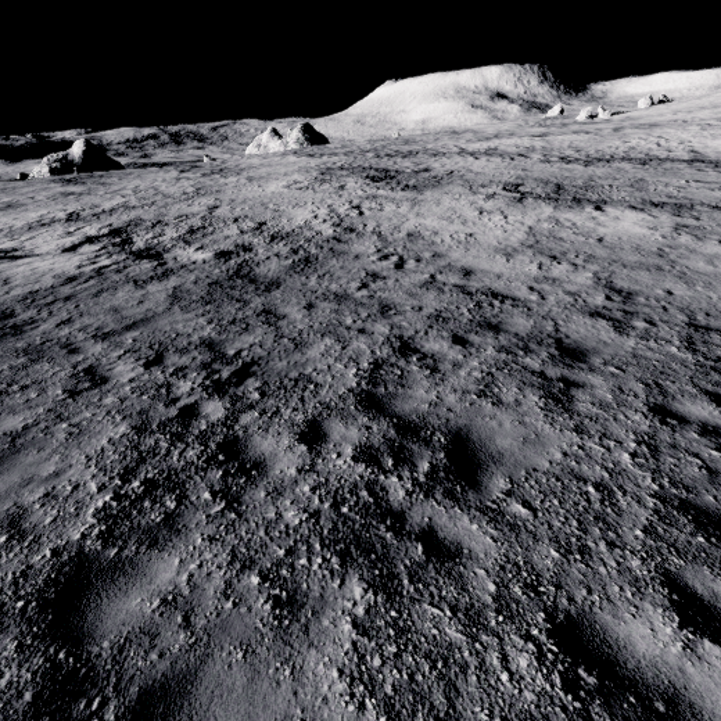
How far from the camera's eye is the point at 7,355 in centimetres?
859

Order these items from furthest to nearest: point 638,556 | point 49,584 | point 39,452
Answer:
point 39,452
point 638,556
point 49,584

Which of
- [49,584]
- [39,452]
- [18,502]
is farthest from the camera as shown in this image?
[39,452]

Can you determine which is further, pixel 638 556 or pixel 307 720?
pixel 638 556

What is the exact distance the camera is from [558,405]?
633cm

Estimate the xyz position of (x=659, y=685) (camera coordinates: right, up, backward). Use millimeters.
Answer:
(1967, -2145, -2895)

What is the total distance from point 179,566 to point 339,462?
2.03 metres

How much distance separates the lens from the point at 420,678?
2.93m

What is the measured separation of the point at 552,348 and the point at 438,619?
6153 millimetres

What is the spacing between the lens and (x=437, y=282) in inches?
497

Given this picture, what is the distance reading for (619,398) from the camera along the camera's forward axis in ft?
21.3

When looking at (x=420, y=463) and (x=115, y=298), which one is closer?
(x=420, y=463)

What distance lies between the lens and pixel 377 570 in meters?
3.76

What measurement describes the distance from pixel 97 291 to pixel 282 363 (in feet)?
27.8

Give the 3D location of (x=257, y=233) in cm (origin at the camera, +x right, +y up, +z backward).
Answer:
(-481, 587, -2071)

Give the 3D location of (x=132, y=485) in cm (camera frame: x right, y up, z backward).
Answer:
(-252, -139, -483)

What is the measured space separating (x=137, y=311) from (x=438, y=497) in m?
9.54

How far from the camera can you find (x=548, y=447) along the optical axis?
17.7 feet

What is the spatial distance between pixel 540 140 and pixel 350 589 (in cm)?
6565

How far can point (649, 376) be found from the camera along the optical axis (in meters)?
7.14

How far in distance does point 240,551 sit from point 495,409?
12.8 ft

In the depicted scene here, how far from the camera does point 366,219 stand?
857 inches

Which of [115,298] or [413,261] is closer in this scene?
[115,298]
